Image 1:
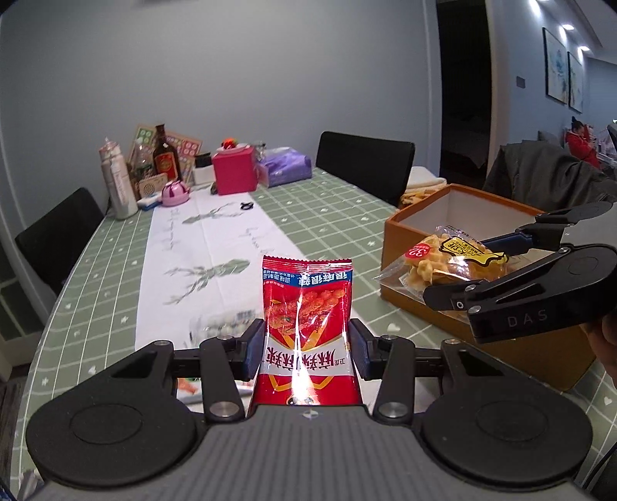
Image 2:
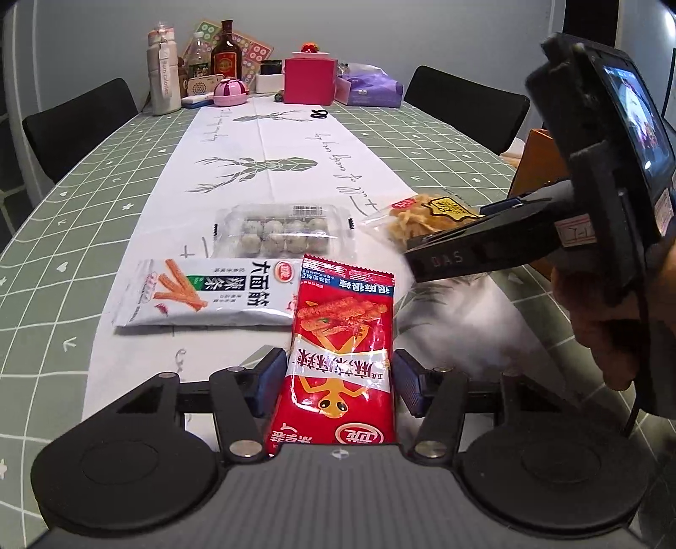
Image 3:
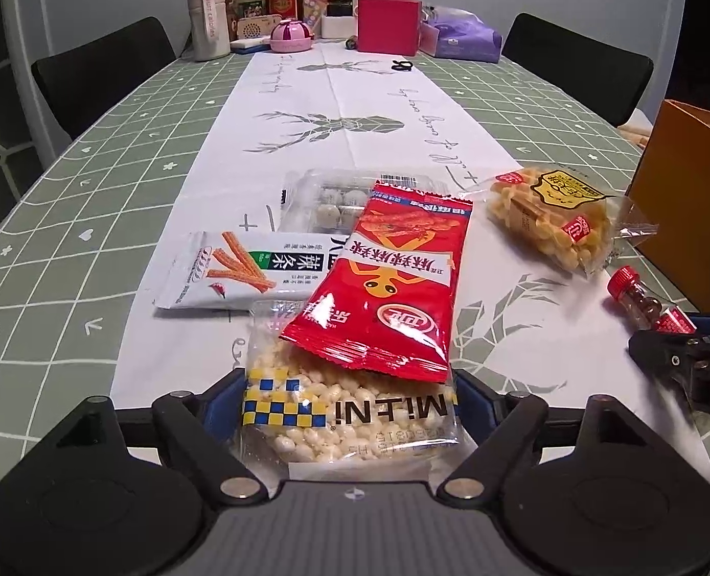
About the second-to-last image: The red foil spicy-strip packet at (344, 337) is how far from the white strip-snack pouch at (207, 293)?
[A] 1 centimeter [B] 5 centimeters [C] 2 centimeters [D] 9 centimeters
[D]
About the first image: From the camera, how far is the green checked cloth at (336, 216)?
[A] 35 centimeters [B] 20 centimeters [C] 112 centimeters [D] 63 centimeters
[D]
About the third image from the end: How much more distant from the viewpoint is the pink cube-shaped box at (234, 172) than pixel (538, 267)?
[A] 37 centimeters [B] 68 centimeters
[B]
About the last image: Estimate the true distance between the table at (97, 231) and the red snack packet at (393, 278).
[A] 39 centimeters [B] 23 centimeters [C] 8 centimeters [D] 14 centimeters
[B]
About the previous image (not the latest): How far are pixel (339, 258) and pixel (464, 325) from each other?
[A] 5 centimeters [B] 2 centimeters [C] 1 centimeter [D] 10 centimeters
[D]
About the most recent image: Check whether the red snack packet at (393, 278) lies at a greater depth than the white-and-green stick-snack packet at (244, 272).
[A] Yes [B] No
[B]
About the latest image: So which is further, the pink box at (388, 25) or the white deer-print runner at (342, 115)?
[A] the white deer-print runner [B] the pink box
[B]
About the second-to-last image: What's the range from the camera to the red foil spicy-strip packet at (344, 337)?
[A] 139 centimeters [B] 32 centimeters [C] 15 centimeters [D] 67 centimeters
[C]
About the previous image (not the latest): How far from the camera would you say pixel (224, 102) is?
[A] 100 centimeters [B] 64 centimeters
[B]
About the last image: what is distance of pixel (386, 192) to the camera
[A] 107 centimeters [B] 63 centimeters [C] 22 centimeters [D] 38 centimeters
[C]
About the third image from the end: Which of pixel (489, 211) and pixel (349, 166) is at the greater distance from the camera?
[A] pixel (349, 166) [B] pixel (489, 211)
[A]
